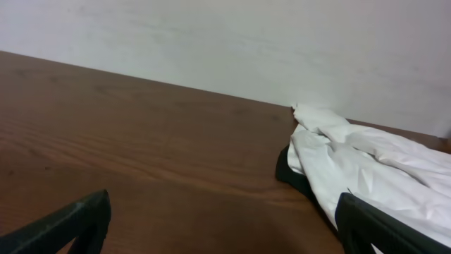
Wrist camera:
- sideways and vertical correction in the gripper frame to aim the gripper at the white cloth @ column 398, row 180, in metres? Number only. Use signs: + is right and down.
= [0.222, 0.111]
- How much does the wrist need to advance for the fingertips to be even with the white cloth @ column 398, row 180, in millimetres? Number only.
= 164
